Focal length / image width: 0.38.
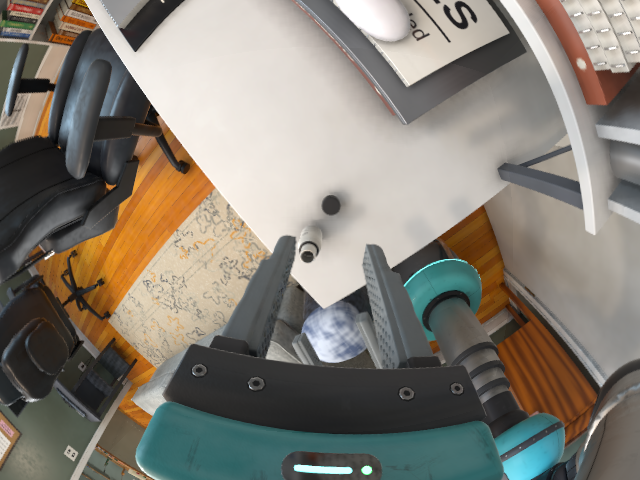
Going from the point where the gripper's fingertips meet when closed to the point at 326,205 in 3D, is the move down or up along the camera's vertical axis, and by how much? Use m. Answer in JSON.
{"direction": "up", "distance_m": 0.050}

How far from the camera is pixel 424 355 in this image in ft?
0.244

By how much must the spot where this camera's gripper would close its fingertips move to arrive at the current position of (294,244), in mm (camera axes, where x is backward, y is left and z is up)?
(9, 23, 5)

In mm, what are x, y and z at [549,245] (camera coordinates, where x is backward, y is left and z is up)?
(-588, -793, -19)

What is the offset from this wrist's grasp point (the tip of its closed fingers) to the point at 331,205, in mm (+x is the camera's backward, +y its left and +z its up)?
(-131, -7, 50)

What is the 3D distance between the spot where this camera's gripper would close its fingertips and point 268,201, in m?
0.176

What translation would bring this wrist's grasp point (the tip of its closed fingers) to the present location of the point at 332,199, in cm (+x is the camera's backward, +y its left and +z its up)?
(-12.8, -0.8, 5.7)

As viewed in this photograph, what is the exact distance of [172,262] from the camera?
47.69 inches

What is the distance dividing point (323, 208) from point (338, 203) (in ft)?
0.064

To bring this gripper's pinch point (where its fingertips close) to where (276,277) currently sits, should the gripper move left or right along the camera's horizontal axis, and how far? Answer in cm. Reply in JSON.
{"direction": "left", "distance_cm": 2.8}

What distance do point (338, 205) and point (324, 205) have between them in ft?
0.056

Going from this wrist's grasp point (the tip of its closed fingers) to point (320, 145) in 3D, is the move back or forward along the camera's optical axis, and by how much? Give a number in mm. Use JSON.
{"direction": "forward", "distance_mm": 119}

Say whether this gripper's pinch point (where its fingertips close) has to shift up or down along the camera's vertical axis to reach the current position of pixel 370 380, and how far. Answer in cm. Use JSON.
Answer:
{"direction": "down", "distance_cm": 2.8}

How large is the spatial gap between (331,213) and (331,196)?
21 millimetres

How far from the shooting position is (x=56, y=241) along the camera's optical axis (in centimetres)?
41.9

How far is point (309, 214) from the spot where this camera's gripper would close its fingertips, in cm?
16.0

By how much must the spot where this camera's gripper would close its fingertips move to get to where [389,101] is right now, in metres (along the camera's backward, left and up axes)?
(-0.056, -0.066, 0.154)

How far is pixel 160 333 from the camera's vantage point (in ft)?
4.778

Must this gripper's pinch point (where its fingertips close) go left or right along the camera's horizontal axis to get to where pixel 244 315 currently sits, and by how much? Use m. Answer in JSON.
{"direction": "left", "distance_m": 0.035}

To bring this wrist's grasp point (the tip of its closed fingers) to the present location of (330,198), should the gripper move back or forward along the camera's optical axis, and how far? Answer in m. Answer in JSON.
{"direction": "forward", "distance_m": 0.128}
